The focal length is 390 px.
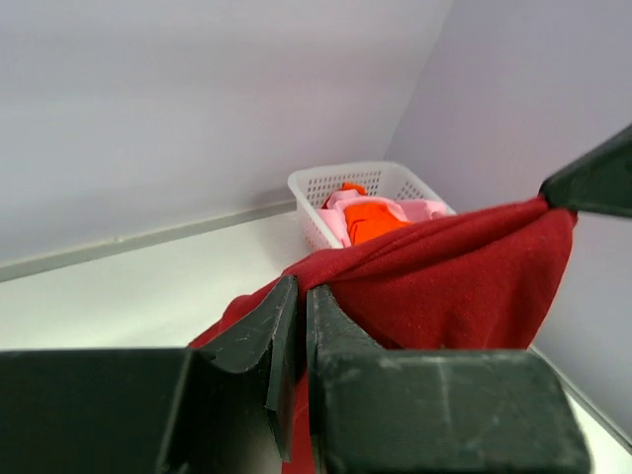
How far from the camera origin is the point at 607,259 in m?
0.562

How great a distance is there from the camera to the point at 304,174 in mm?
637

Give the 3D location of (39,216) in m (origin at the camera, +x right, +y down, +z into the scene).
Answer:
(-0.357, -0.027, 0.496)

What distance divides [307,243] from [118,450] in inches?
25.28

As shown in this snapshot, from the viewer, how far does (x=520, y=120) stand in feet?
2.005

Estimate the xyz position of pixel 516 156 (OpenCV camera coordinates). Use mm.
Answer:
(329, -131, 630)

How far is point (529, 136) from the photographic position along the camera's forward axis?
60.7 cm

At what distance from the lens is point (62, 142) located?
453mm

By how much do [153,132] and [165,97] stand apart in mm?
50

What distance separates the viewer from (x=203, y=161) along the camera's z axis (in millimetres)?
589

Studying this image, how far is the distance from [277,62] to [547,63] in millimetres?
394

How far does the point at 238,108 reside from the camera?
0.561 meters

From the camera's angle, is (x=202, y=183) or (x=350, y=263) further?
(x=202, y=183)

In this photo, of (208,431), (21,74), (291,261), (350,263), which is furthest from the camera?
(291,261)

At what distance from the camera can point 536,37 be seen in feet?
1.855

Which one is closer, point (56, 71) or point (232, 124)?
point (56, 71)

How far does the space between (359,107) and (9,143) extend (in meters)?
0.518

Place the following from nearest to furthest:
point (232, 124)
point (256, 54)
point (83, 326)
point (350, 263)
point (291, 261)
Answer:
point (350, 263) → point (83, 326) → point (256, 54) → point (232, 124) → point (291, 261)

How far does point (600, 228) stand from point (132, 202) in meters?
0.688

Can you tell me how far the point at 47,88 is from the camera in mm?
408

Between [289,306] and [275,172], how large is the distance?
1.984 feet

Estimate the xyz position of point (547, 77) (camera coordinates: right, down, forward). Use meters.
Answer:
(0.342, -0.235, 0.566)

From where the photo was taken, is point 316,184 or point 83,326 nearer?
point 83,326
